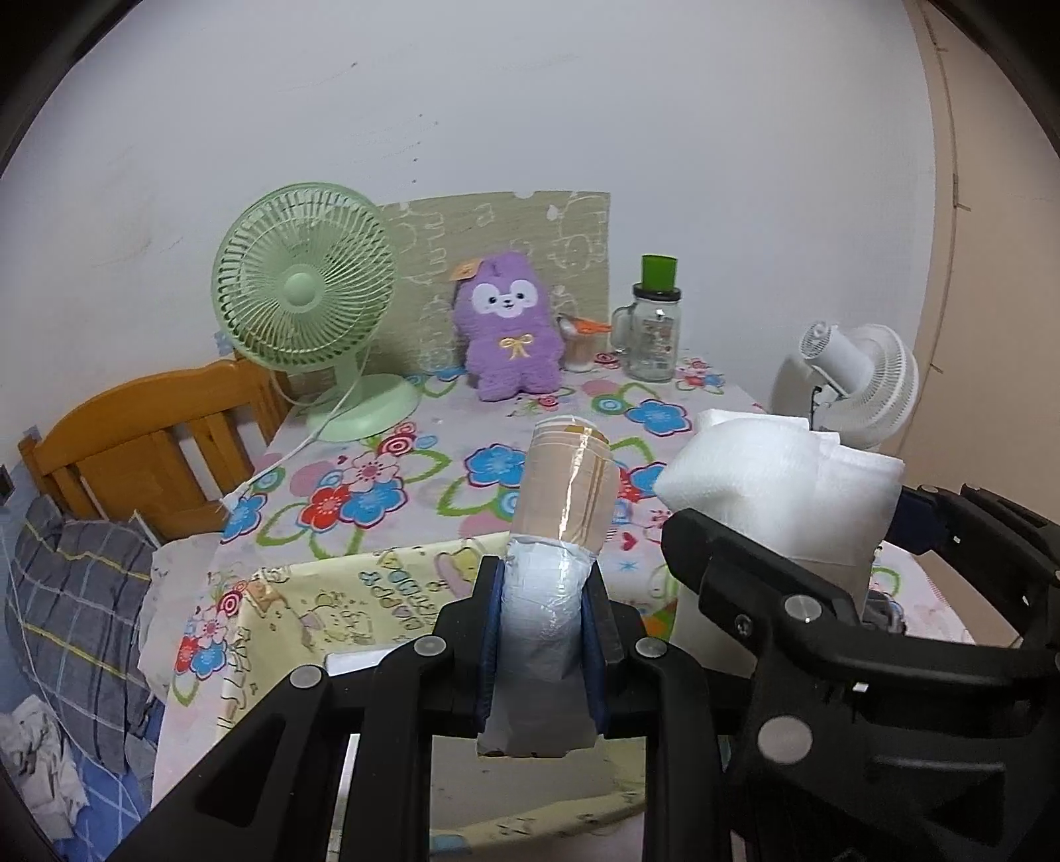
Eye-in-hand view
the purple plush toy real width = 122 millimetres
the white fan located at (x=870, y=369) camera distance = 606 millimetres
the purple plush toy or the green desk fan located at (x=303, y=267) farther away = The purple plush toy
